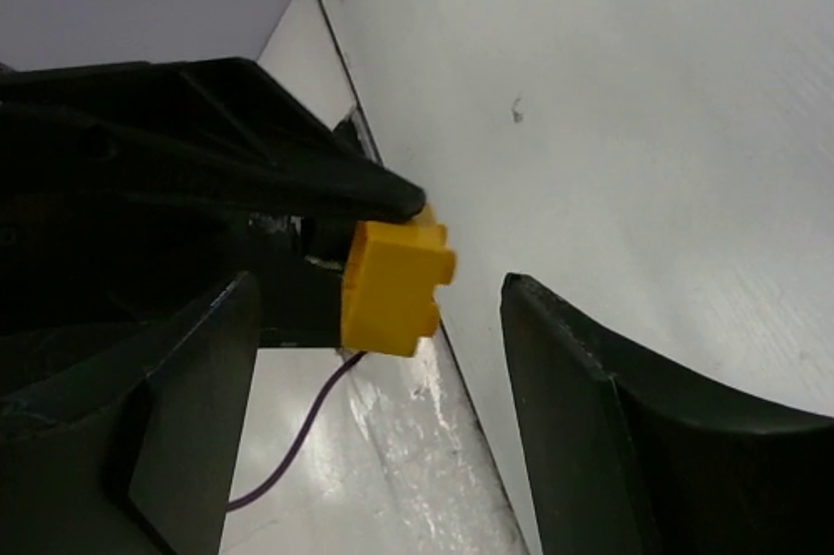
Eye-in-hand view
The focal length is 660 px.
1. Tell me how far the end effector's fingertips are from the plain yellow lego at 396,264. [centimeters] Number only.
1.1
